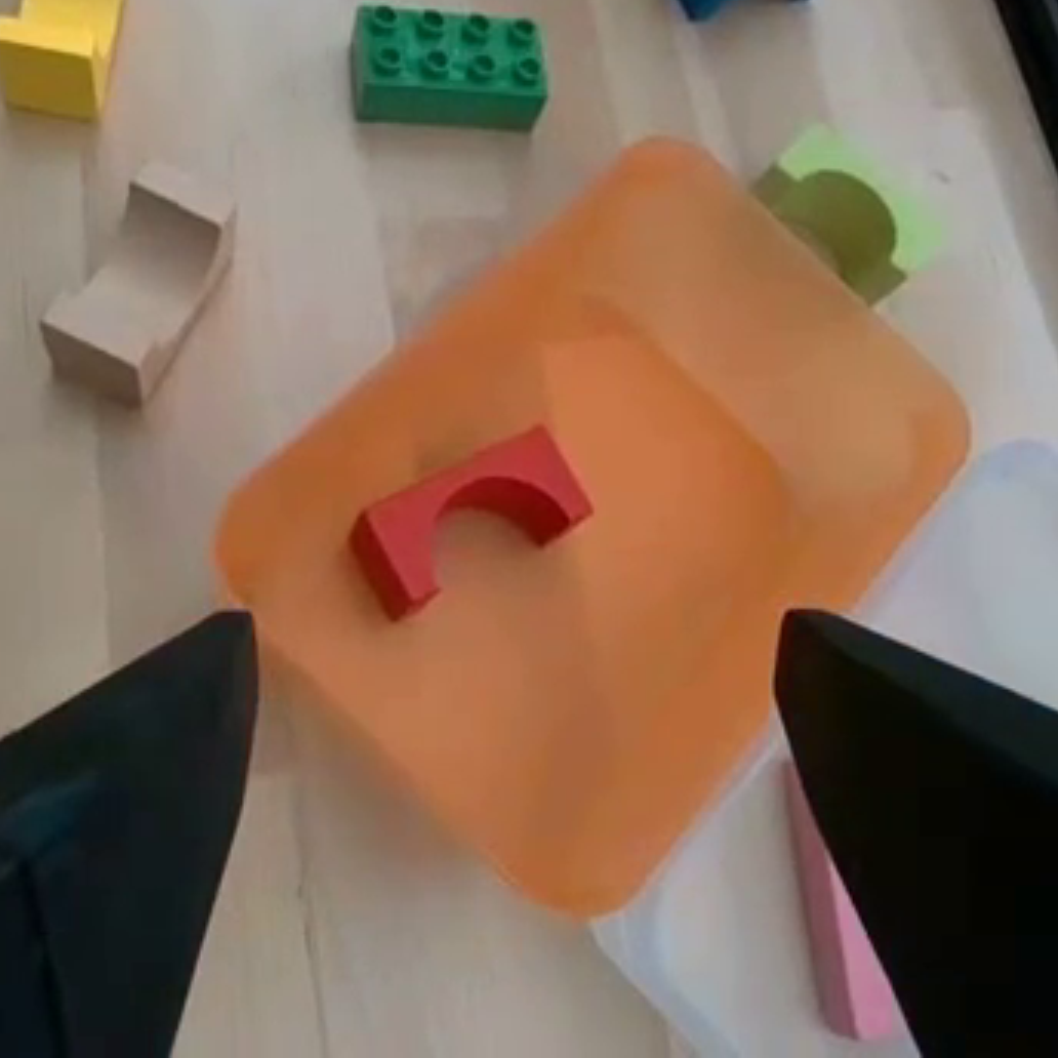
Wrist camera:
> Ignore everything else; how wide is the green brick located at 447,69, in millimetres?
37 mm
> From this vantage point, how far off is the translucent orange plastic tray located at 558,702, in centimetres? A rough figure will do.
30 cm
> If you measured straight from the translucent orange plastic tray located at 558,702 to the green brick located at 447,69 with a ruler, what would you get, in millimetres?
208 mm
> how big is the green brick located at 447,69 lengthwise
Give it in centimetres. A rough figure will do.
7 cm
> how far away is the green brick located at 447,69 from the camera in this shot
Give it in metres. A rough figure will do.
0.33 m
